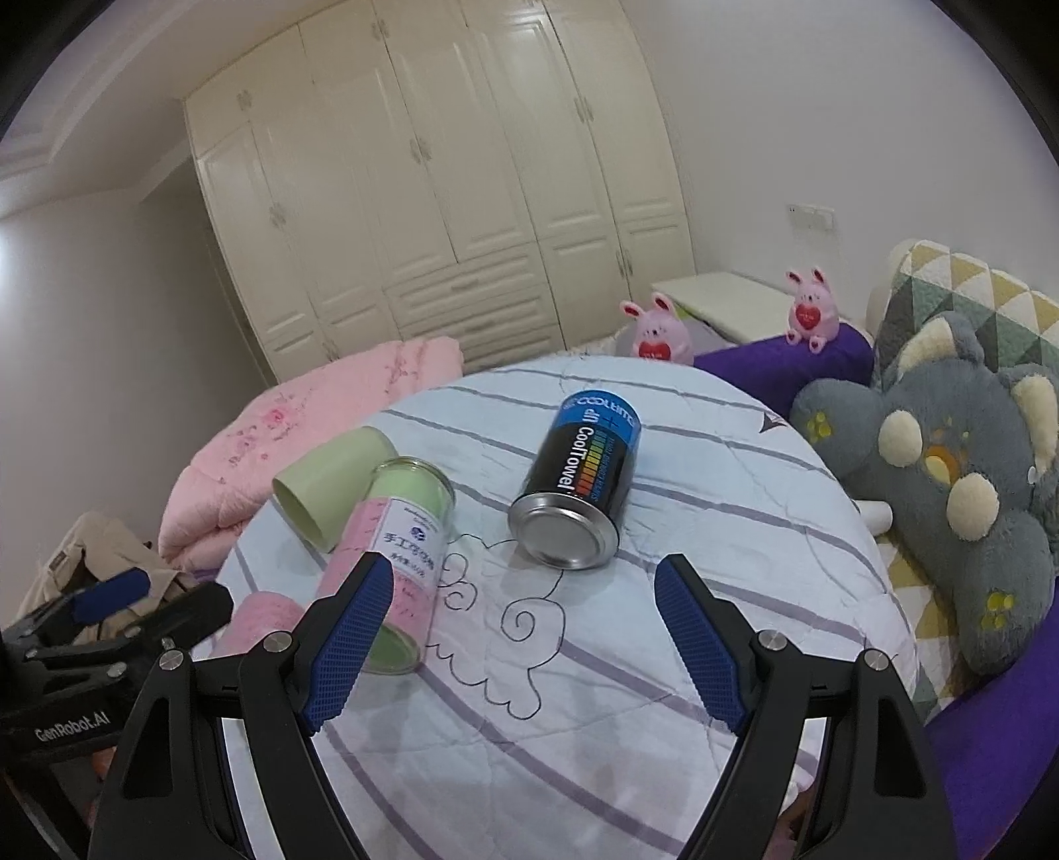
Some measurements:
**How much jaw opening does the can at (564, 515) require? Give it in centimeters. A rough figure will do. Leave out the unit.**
6

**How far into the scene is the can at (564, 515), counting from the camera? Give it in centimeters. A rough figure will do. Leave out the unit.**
21

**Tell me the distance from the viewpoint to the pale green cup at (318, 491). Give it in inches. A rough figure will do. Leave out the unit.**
11

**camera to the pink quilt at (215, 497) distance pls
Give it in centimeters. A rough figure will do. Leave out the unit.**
82

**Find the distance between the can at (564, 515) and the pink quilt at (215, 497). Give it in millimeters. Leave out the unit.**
1013

